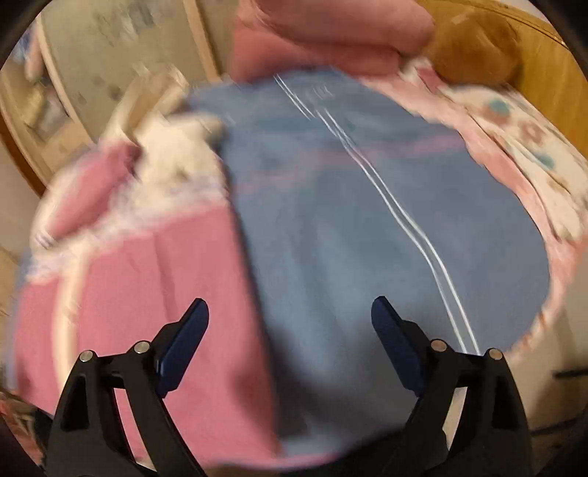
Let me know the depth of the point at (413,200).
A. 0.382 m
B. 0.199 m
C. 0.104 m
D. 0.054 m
B.
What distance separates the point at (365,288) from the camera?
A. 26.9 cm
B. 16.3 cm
B.
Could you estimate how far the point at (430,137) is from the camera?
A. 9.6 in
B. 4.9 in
A.
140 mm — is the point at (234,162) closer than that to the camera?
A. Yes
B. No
B.
